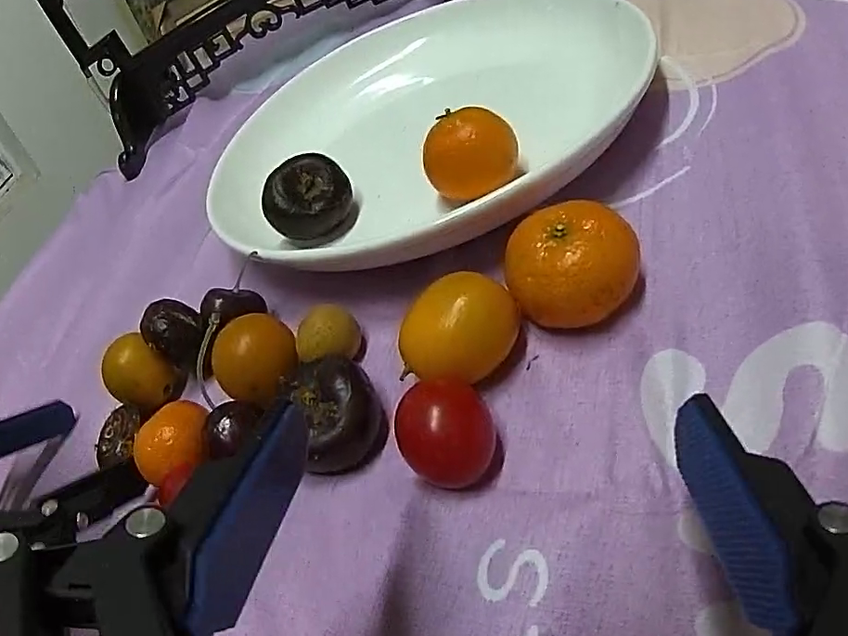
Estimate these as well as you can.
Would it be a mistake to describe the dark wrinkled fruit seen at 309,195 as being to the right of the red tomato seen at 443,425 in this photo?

Yes.

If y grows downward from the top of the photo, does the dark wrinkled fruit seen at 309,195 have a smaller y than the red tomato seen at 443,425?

Yes.

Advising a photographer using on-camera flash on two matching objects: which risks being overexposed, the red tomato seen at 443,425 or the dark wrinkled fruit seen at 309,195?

The red tomato.

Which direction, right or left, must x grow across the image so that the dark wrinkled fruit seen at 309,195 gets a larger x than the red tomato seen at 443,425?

Left.

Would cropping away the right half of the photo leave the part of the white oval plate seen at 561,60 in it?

No.

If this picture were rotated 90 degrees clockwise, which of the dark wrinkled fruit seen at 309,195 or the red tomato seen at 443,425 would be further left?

The red tomato.

